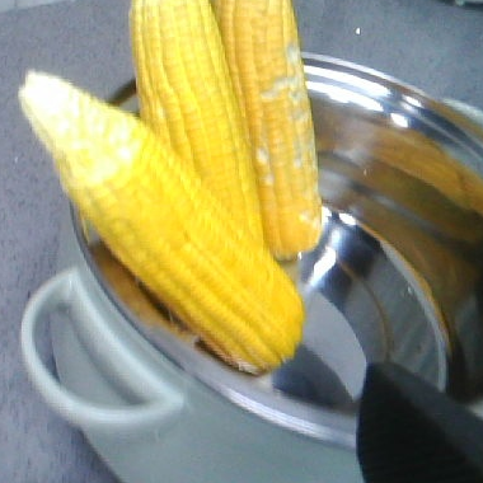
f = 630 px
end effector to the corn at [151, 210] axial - 12 centimeters
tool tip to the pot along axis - 22 centimeters
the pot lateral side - right
